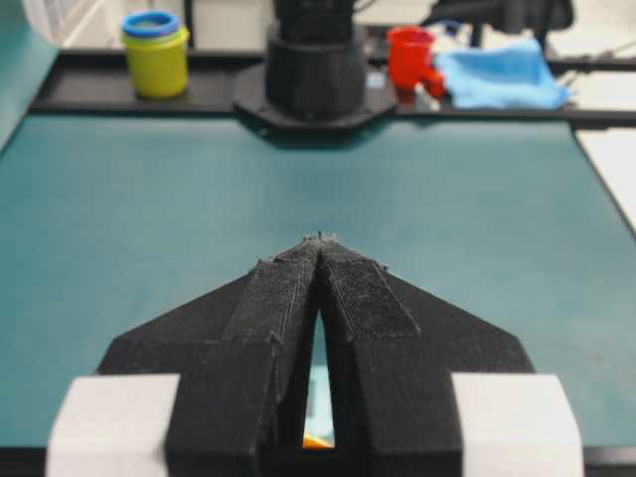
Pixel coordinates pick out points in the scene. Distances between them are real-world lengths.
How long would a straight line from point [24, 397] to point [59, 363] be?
Approximately 2.4cm.
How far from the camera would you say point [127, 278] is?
Approximately 37.8cm.
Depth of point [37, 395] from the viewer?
Approximately 31.4cm.
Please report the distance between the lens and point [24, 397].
Approximately 31.2cm.
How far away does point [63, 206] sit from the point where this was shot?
Approximately 43.5cm.
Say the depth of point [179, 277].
Approximately 37.8cm.
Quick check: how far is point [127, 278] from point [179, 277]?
Approximately 3.1cm.
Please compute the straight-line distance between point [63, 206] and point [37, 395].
Approximately 16.0cm.
